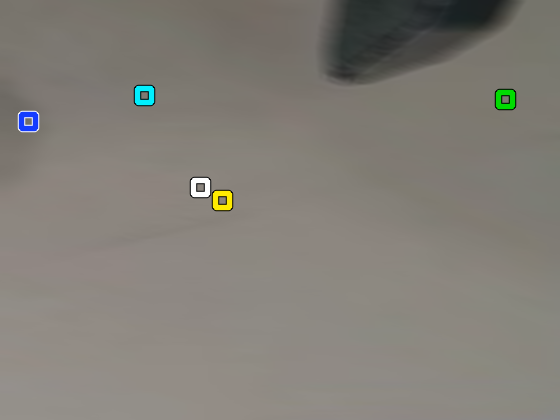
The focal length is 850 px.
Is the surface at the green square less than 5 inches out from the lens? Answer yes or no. No
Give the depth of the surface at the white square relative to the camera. About 10.7 inches
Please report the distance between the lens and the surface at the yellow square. About 11.1 inches
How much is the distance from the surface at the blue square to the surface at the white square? About 2.6 inches
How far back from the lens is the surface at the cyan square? About 8.9 inches
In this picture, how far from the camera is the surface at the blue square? About 8.9 inches
